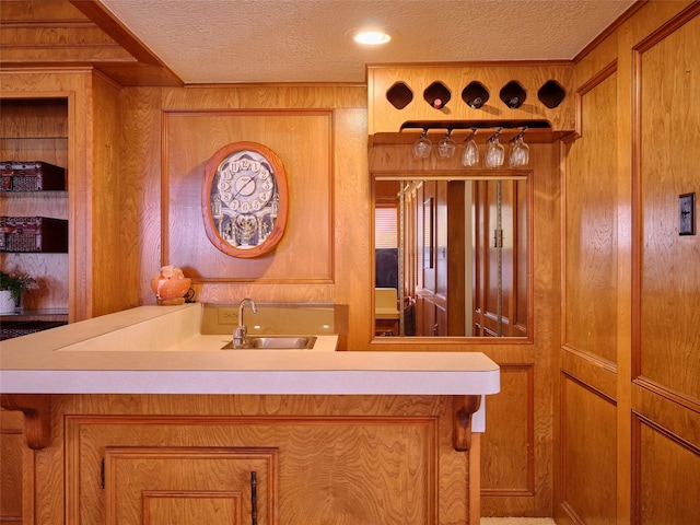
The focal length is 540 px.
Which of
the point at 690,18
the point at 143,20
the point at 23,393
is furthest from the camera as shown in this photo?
the point at 143,20

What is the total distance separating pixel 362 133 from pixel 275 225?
0.69 meters

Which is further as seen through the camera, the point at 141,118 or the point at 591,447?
the point at 141,118

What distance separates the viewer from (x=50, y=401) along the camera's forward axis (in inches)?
60.6

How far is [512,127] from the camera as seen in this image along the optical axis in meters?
2.69

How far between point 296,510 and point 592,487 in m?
1.51

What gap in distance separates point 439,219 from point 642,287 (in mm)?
1193

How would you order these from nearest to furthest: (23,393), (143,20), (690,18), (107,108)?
(23,393) → (690,18) → (143,20) → (107,108)

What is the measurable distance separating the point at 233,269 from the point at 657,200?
6.74 feet

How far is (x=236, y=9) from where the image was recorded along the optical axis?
2.03 m

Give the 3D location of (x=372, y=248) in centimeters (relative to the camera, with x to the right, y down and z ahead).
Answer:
(12, -7, 294)

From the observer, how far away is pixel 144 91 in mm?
2938

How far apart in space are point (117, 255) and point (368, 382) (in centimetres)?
202

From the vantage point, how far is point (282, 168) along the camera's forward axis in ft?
9.55

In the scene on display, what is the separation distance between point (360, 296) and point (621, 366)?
133cm

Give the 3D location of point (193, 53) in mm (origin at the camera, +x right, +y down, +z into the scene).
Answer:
(-720, -961, 2463)

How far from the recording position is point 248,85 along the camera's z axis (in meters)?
2.91

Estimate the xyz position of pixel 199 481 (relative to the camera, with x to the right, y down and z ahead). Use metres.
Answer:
(-0.43, 0.63, 1.53)

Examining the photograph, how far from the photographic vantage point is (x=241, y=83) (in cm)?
291

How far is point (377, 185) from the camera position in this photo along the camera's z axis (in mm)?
2930

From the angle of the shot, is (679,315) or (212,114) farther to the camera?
(212,114)

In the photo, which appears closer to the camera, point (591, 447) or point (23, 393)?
point (23, 393)

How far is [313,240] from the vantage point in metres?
2.95
